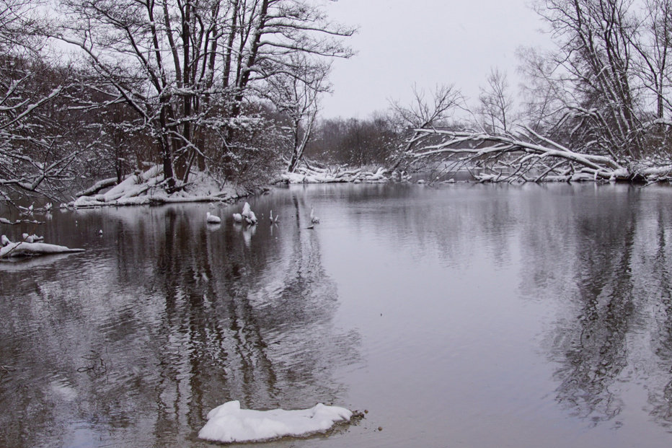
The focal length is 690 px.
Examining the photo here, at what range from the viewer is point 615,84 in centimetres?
2996

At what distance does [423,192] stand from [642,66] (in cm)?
1144

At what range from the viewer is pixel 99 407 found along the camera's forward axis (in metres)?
5.34

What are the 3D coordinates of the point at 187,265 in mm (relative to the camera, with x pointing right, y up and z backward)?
(-2373, -645, -11550)

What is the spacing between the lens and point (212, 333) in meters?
7.15

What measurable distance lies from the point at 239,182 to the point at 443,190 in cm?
1000

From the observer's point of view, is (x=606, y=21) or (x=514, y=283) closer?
(x=514, y=283)

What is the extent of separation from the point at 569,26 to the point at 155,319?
93.8 ft

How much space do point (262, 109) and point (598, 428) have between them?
89.1 feet

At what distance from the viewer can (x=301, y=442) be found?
177 inches

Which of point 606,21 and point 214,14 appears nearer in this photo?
point 214,14

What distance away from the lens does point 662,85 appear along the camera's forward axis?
2772cm

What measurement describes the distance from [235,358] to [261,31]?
22.4 metres

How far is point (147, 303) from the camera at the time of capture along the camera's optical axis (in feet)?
28.8

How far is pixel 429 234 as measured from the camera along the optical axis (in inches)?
564

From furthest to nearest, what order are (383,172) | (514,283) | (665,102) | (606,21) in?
(383,172) > (606,21) > (665,102) > (514,283)

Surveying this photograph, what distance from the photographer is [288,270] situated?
1068cm

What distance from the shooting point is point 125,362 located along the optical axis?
6369 mm

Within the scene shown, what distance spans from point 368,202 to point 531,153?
6.48m

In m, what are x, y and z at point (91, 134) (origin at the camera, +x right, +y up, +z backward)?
(-9.37, 3.51, -27.60)

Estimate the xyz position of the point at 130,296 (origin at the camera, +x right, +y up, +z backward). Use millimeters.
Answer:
(-2600, -913, -9221)

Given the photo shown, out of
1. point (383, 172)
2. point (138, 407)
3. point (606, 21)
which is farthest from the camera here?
point (383, 172)

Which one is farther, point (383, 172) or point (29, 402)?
point (383, 172)
